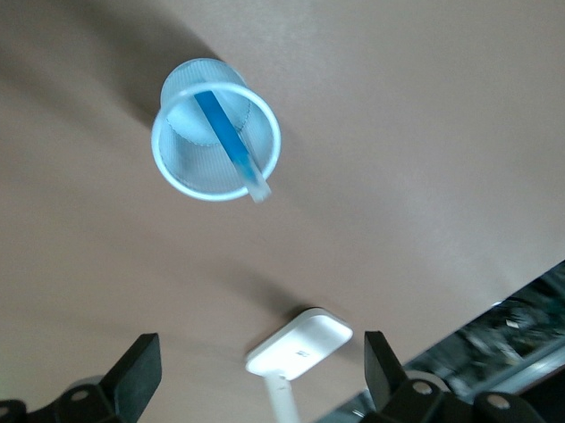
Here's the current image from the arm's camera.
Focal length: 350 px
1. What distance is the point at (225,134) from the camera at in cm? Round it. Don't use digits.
twenty-seven centimetres
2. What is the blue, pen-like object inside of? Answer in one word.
Cup
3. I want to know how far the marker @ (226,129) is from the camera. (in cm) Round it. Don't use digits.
twenty-seven centimetres
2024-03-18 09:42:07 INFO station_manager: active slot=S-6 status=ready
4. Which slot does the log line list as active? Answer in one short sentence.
The active slot is S-6.
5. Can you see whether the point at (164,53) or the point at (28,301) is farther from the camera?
the point at (28,301)
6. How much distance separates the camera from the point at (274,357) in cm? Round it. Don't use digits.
fifty-six centimetres
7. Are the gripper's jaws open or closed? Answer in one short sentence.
The gripper's jaws are open.
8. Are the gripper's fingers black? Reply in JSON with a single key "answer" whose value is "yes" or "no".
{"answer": "yes"}
